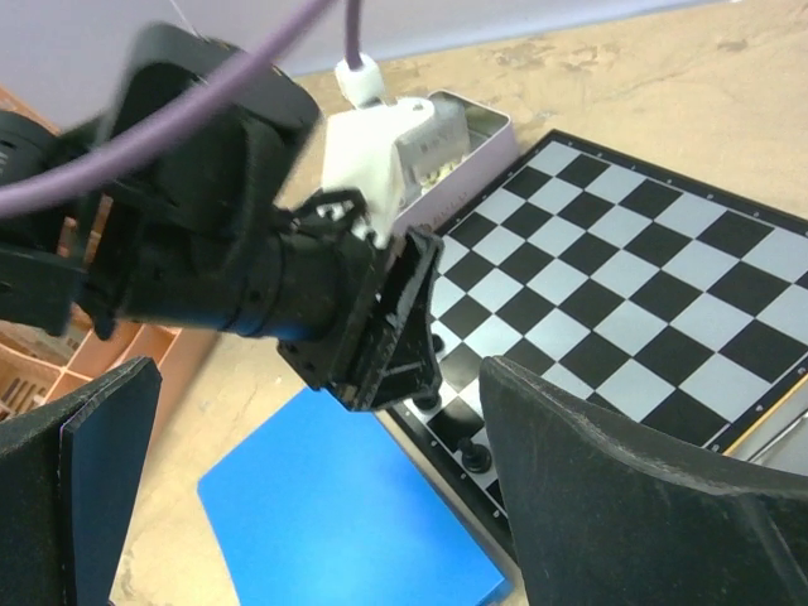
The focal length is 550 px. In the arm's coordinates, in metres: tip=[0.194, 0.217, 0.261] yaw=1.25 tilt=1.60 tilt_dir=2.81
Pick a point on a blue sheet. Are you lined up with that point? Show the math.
Blue sheet: pixel (341, 535)
Where the gripper would land, going straight down: (518, 581)
Offset right in the picture ≈ -0.113 m
Offset up in the picture ≈ 0.043 m
Picture right, in the arm's axes = (cos(yaw), sin(yaw)) = (cos(1.25), sin(1.25)) = (0.315, 0.949)
Picture up, in the arm's axes = (-sin(yaw), cos(yaw)) = (-0.949, 0.315)
Move = offset right × picture right + offset up × picture up = -0.113 × (0.315, 0.949) + 0.043 × (-0.949, 0.315) = (-0.076, -0.094) m
New position = tip + move = (0.194, 0.217) + (-0.076, -0.094) = (0.118, 0.123) m
Distance to move = √((-0.076)² + (-0.094)²) = 0.121 m
Lined up (within 0.02 m)? 0.121 ≥ 0.02, so no
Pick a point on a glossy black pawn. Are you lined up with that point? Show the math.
Glossy black pawn: pixel (475, 451)
Where the gripper would land, going straight down: (518, 581)
Offset right in the picture ≈ -0.008 m
Offset up in the picture ≈ 0.077 m
Picture right, in the arm's axes = (cos(yaw), sin(yaw)) = (cos(1.25), sin(1.25)) = (0.315, 0.949)
Picture up, in the arm's axes = (-sin(yaw), cos(yaw)) = (-0.949, 0.315)
Move = offset right × picture right + offset up × picture up = -0.008 × (0.315, 0.949) + 0.077 × (-0.949, 0.315) = (-0.076, 0.017) m
New position = tip + move = (0.194, 0.217) + (-0.076, 0.017) = (0.118, 0.234) m
Distance to move = √((-0.076)² + 0.017²) = 0.078 m
Lined up (within 0.02 m)? 0.078 ≥ 0.02, so no
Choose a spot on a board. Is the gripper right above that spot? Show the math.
Board: pixel (653, 289)
Where the gripper would land, going straight down: (518, 581)
Offset right in the picture ≈ 0.129 m
Offset up in the picture ≈ 0.163 m
Picture right, in the arm's axes = (cos(yaw), sin(yaw)) = (cos(1.25), sin(1.25)) = (0.315, 0.949)
Picture up, in the arm's axes = (-sin(yaw), cos(yaw)) = (-0.949, 0.315)
Move = offset right × picture right + offset up × picture up = 0.129 × (0.315, 0.949) + 0.163 × (-0.949, 0.315) = (-0.114, 0.174) m
New position = tip + move = (0.194, 0.217) + (-0.114, 0.174) = (0.080, 0.391) m
Distance to move = √((-0.114)² + 0.174²) = 0.208 m
Lined up (within 0.02 m)? 0.208 ≥ 0.02, so no
